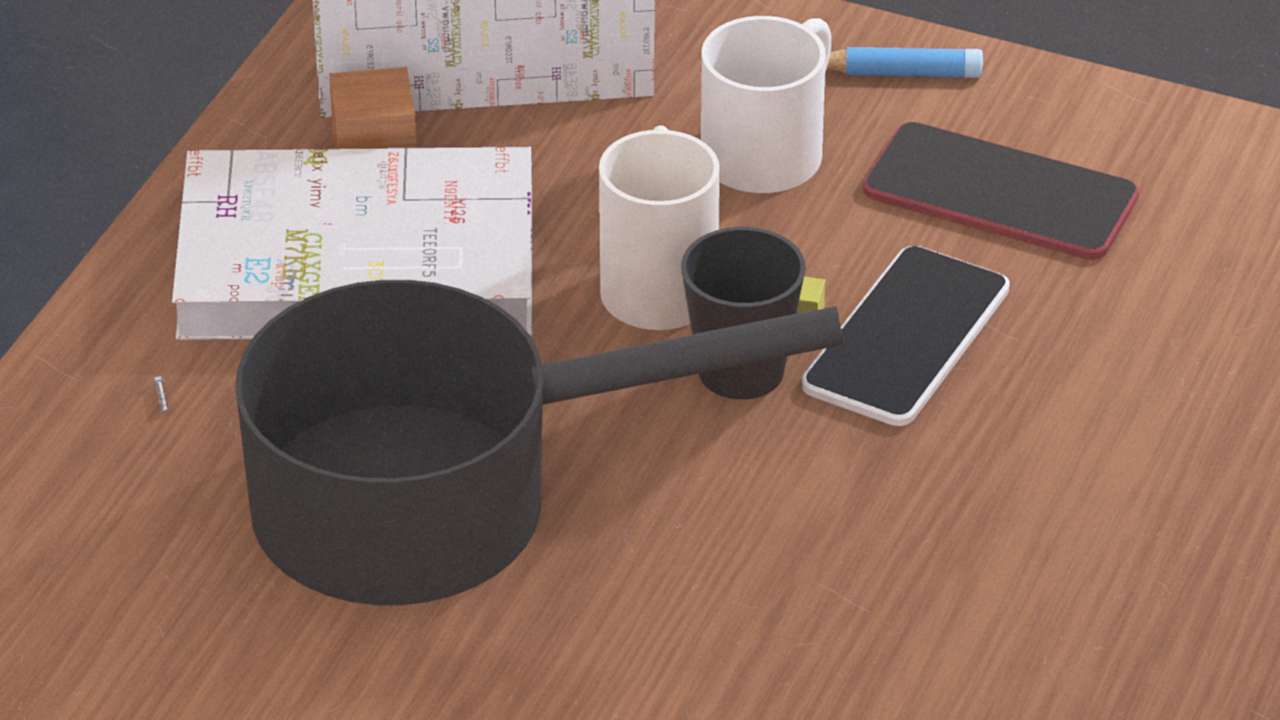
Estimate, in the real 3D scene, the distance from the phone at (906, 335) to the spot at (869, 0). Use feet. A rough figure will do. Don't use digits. five feet
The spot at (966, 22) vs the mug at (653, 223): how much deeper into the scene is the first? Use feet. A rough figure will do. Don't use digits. five feet
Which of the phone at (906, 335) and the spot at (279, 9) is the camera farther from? the spot at (279, 9)
